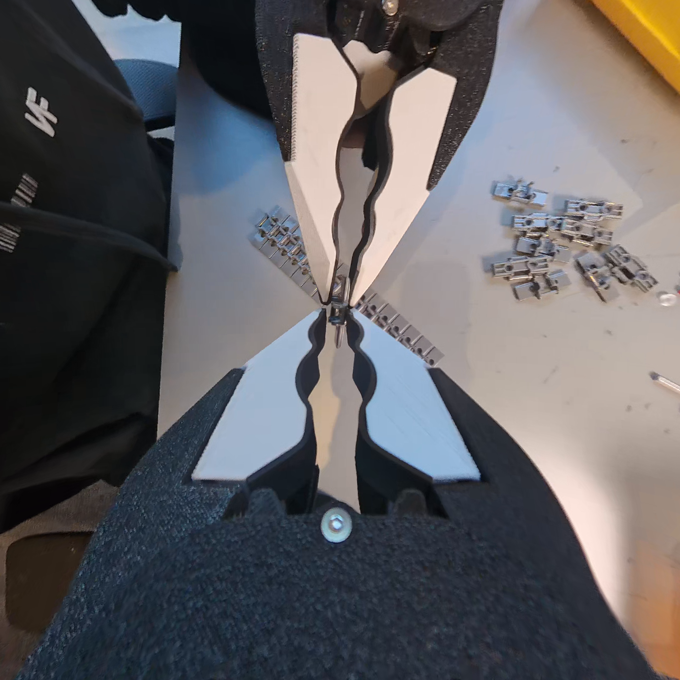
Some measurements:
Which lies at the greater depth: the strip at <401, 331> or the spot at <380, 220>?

The strip at <401, 331>

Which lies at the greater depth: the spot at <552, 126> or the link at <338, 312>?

The spot at <552, 126>

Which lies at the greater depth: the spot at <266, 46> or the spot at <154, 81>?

The spot at <154, 81>

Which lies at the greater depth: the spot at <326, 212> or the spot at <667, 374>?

The spot at <667, 374>

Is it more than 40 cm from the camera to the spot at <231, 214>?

Nope

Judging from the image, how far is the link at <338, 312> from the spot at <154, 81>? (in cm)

40.4 cm

